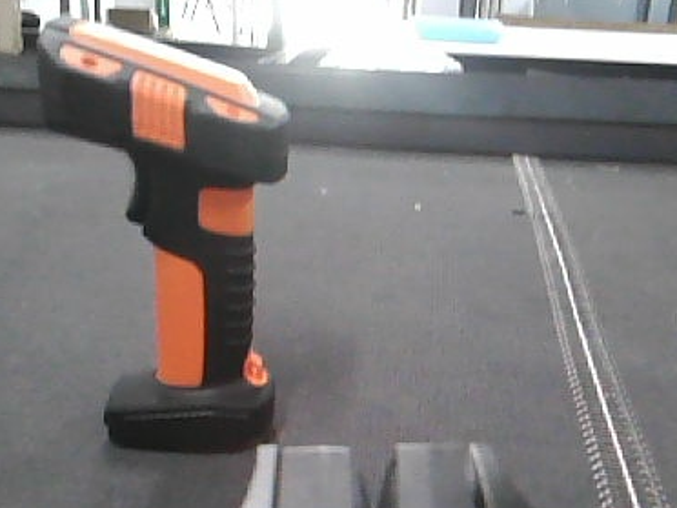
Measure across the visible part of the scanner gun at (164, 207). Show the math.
Actual size ≈ 18.3 cm
Edges: (164, 44), (164, 450)
Size in pixels = 450 - 44 = 406 px
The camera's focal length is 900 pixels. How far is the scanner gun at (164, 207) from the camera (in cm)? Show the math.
Distance = focal length · actual size / size in pixels = 900 · 18.3 / 406 = 40.6 cm
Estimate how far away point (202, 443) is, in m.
0.418
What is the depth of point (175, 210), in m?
0.386
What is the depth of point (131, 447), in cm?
42.3
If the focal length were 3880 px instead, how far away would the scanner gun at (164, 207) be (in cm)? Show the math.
Distance = focal length · actual size / size in pixels = 3880 · 18.3 / 406 = 174.9 cm
